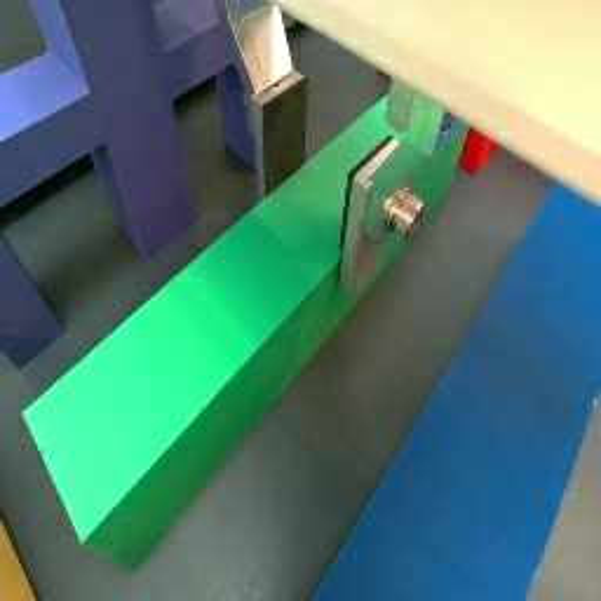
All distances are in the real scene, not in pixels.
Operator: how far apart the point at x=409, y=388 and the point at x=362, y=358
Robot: It comes to 2.1 cm.
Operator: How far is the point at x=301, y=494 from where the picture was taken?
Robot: About 13.0 cm.
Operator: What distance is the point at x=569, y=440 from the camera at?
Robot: The point at x=569, y=440 sits about 10.2 cm away.
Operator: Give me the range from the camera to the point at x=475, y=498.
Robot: Depth: 9.5 cm.
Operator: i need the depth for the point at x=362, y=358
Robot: The depth is 15.6 cm.
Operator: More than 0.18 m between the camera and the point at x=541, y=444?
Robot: Nope
